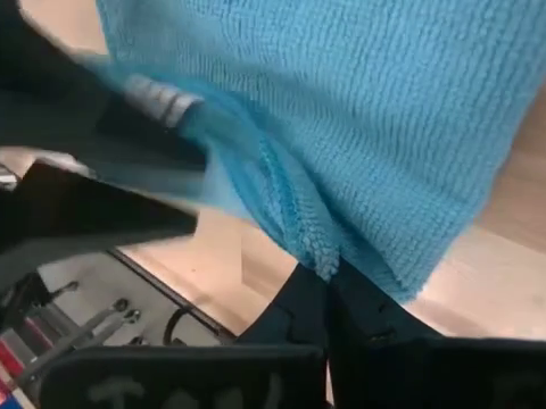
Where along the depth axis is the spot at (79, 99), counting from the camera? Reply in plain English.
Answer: The spot at (79, 99) lies at roughly 11.4cm from the camera.
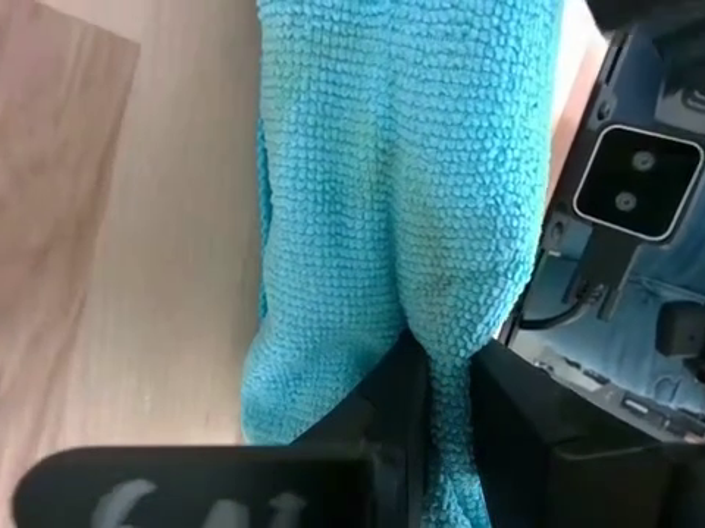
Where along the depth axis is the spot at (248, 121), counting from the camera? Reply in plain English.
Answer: The spot at (248, 121) lies at roughly 9.8cm from the camera.
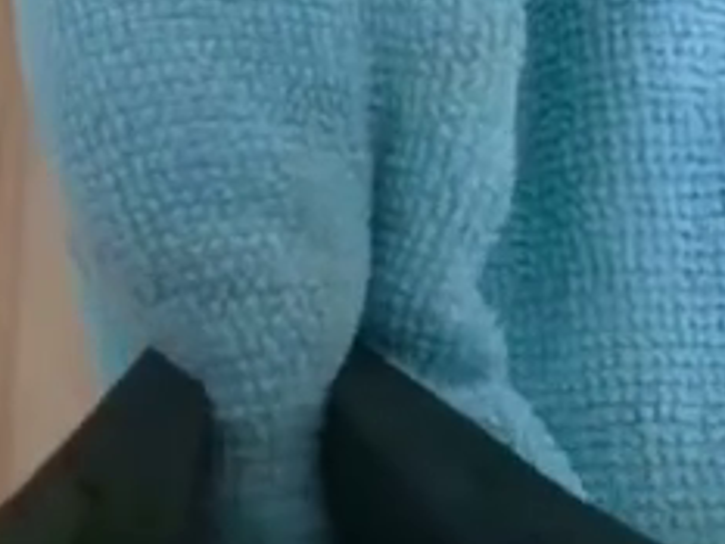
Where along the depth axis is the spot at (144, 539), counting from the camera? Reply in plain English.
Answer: The spot at (144, 539) lies at roughly 6.3cm from the camera.
